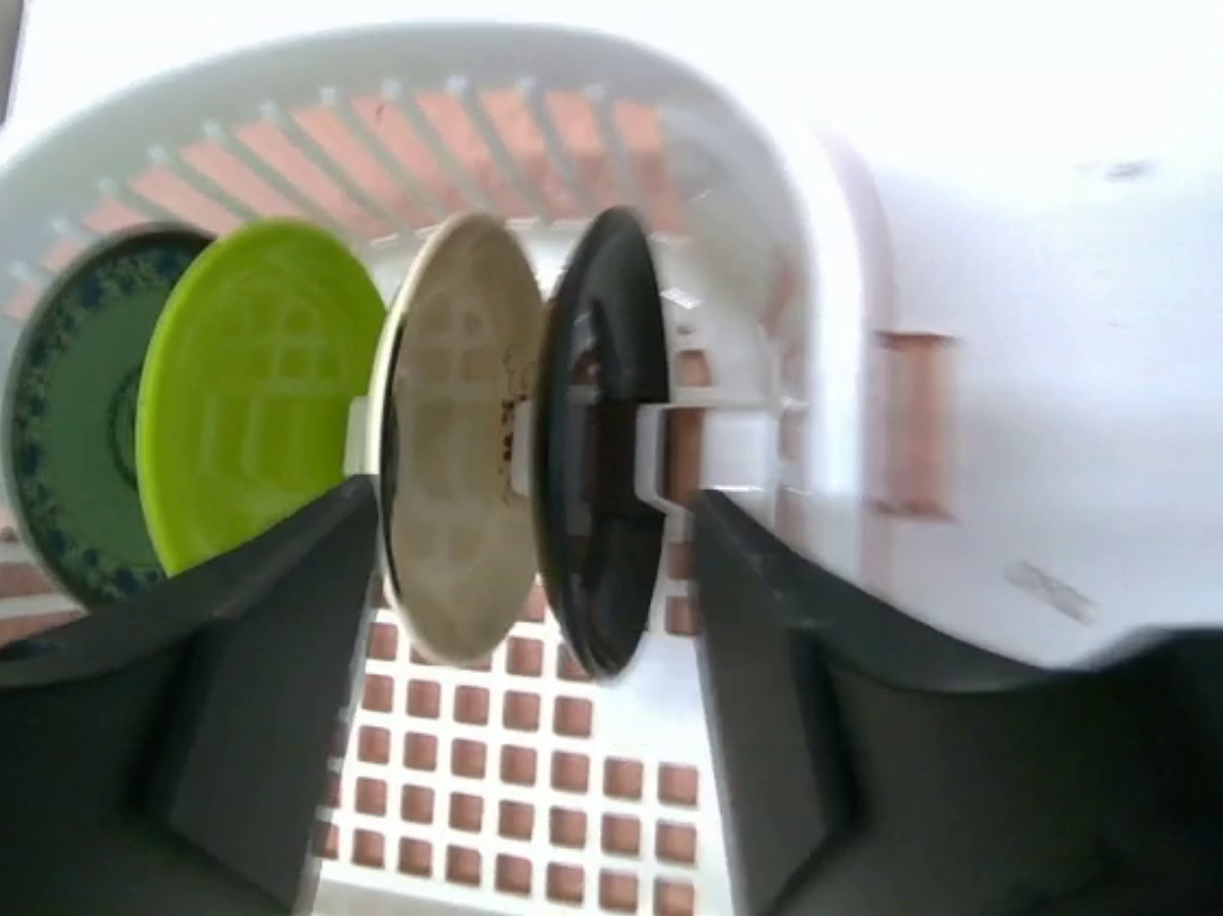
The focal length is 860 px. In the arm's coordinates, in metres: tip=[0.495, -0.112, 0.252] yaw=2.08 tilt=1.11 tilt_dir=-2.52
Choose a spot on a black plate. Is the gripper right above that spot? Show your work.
Black plate: pixel (597, 536)
Going straight down, the gripper lands at: (660, 548)
Error right in the image ≈ -0.011 m
Error up in the image ≈ 0.001 m
Image right, in the arm's axes = (cos(yaw), sin(yaw)) = (cos(2.08), sin(2.08)) = (-0.487, 0.873)
Image up, in the arm's axes = (-sin(yaw), cos(yaw)) = (-0.873, -0.487)
Move = error right * image right + error up * image up = -0.011 * (-0.487, 0.873) + 0.001 * (-0.873, -0.487) = (0.004, -0.010) m
Goal = tip + move = (0.495, -0.112) + (0.004, -0.010) = (0.499, -0.122) m
Length of the move = sqrt(0.004^2 + (-0.010)^2) = 0.011 m
Lined up (within 0.02 m)? 0.011 < 0.02, so yes
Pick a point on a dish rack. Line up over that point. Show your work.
Dish rack: pixel (505, 786)
Going straight down, the gripper lands at: (660, 548)
Error right in the image ≈ -0.068 m
Error up in the image ≈ -0.096 m
Image right, in the arm's axes = (cos(yaw), sin(yaw)) = (cos(2.08), sin(2.08)) = (-0.487, 0.873)
Image up, in the arm's axes = (-sin(yaw), cos(yaw)) = (-0.873, -0.487)
Move = error right * image right + error up * image up = -0.068 * (-0.487, 0.873) + (-0.096) * (-0.873, -0.487) = (0.117, -0.013) m
Goal = tip + move = (0.495, -0.112) + (0.117, -0.013) = (0.612, -0.125) m
Length of the move = sqrt(0.117^2 + (-0.013)^2) = 0.118 m
Lined up before moving (within 0.02 m)? 0.118 >= 0.02, so no
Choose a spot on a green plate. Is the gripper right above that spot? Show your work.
Green plate: pixel (79, 353)
Going straight down, the gripper lands at: (660, 548)
Error right in the image ≈ -0.189 m
Error up in the image ≈ 0.062 m
Image right, in the arm's axes = (cos(yaw), sin(yaw)) = (cos(2.08), sin(2.08)) = (-0.487, 0.873)
Image up, in the arm's axes = (-sin(yaw), cos(yaw)) = (-0.873, -0.487)
Move = error right * image right + error up * image up = -0.189 * (-0.487, 0.873) + 0.062 * (-0.873, -0.487) = (0.038, -0.195) m
Goal = tip + move = (0.495, -0.112) + (0.038, -0.195) = (0.533, -0.307) m
Length of the move = sqrt(0.038^2 + (-0.195)^2) = 0.199 m
Lined up (within 0.02 m)? 0.199 >= 0.02, so no
